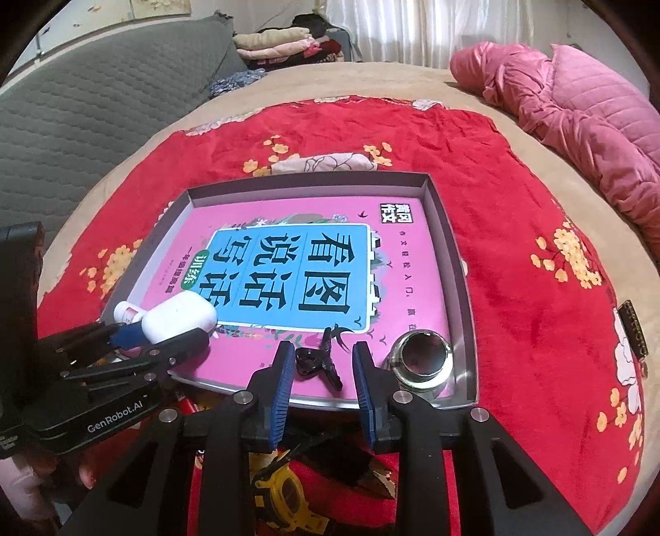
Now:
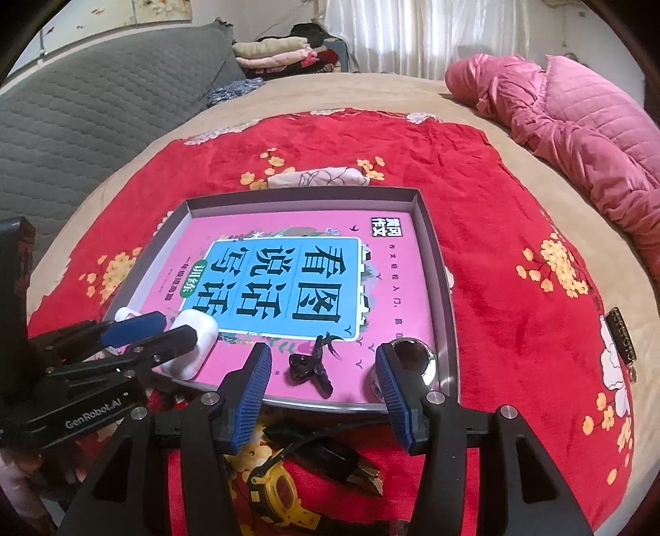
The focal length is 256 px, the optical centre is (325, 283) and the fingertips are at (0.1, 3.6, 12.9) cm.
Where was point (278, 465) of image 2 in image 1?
[284, 468]
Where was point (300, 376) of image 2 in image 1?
[308, 371]
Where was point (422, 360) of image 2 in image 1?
[437, 354]
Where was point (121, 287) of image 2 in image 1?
[121, 280]
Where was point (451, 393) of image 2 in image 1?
[469, 388]
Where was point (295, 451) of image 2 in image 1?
[303, 453]
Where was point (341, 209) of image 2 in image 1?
[349, 195]
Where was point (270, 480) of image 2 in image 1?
[276, 484]
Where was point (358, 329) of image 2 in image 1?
[368, 320]
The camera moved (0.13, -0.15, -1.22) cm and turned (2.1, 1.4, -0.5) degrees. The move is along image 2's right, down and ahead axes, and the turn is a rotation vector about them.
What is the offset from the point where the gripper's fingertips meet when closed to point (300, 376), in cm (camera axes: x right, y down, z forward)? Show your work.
Same point in image 1: (308, 371)
Lens distortion: small
Corrected for the turn = (308, 371) rotated by (-2.1, -1.4, 0.5) degrees = (301, 382)
Shift in y = 382 - 376 = 6 px, too small to triangulate
Depth by eye ≈ 16.4 cm
Right of the camera ≈ -1.6 cm
Down from the camera ≈ 6.3 cm
Offset = (right, down, depth) - fingertips = (-1.6, 6.3, 16.4) - (0.1, 3.6, 12.9) = (-1.7, 2.7, 3.5) cm
Is that point where the fingertips would close? no
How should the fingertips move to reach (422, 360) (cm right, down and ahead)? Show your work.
Same point in image 1: (437, 354)
Lens distortion: too large to triangulate
Depth by eye ≈ 13.5 cm
Right of the camera ≈ 5.6 cm
Down from the camera ≈ 4.5 cm
Offset = (right, down, depth) - fingertips = (5.6, 4.5, 13.5) - (0.1, 3.6, 12.9) = (5.5, 0.9, 0.6) cm
Is that point where the fingertips would close? no
